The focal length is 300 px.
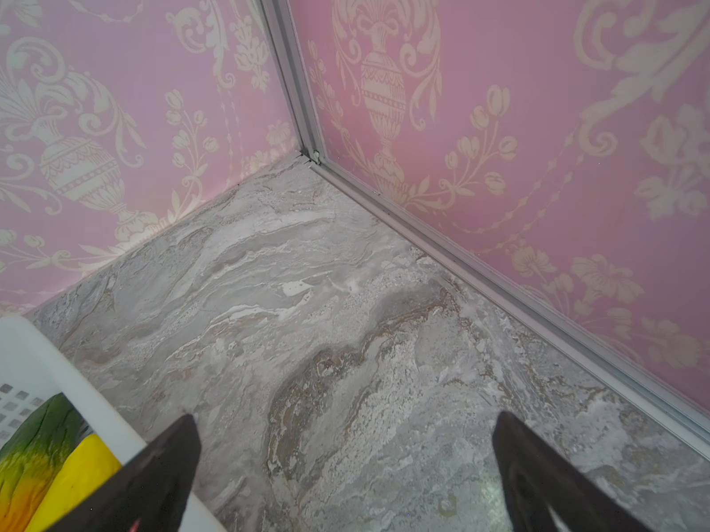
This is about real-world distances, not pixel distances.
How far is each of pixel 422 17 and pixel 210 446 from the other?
40.8 centimetres

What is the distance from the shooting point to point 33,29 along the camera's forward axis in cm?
30.0

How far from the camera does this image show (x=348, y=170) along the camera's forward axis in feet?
1.764

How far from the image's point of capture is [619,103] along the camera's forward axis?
198 mm

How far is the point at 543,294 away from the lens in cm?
33.3

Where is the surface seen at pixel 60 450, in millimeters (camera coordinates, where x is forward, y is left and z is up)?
(248, 252, -148)

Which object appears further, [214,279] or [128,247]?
[128,247]

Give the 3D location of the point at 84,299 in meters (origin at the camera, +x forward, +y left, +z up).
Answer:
(0.402, 0.377, -0.043)

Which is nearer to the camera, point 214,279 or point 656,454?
point 656,454

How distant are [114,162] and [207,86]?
0.547 feet

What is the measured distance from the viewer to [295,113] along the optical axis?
0.512 m

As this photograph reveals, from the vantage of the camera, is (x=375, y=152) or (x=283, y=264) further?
(x=375, y=152)

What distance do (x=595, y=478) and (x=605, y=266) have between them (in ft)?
0.502

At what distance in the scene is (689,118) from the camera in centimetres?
17.8

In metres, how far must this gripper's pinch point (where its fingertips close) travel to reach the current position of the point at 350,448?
0.177

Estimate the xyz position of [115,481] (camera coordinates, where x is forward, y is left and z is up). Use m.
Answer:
(0.066, 0.054, -0.045)

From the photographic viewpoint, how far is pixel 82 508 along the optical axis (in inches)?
2.35

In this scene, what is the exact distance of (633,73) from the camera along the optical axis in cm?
18.5

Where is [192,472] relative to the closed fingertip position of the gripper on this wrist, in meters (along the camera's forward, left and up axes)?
(-0.004, 0.045, -0.011)

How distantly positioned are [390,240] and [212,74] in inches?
13.64

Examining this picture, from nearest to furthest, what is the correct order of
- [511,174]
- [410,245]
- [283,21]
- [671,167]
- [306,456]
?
[671,167] < [306,456] < [511,174] < [410,245] < [283,21]

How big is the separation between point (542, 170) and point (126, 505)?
31.4 cm

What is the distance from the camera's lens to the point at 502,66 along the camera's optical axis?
0.787ft

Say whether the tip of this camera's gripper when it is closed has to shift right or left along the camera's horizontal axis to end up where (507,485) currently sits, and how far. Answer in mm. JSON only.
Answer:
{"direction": "right", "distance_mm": 49}

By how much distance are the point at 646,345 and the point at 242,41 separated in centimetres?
58.2

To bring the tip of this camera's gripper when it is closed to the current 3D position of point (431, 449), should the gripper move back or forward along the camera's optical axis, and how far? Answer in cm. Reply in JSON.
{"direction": "forward", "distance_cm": 14.3}

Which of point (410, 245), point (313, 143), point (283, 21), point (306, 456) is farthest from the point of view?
point (313, 143)
